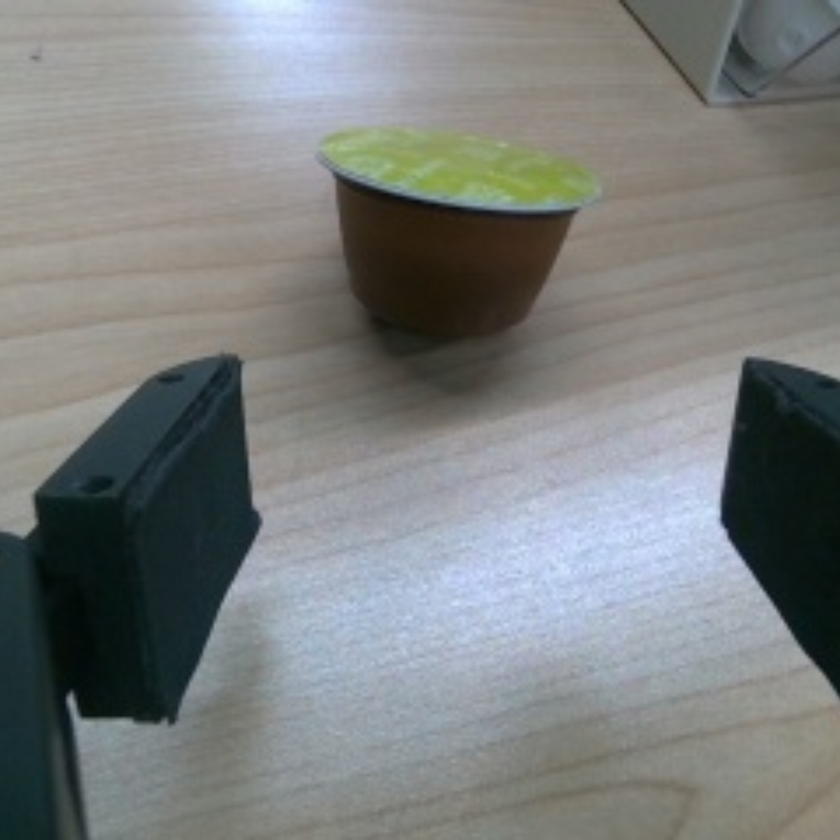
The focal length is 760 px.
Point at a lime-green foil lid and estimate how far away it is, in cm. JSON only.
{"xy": [460, 169], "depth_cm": 13.6}
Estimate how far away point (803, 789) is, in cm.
12.1
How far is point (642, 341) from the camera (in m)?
0.170
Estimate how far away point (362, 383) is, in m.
0.153
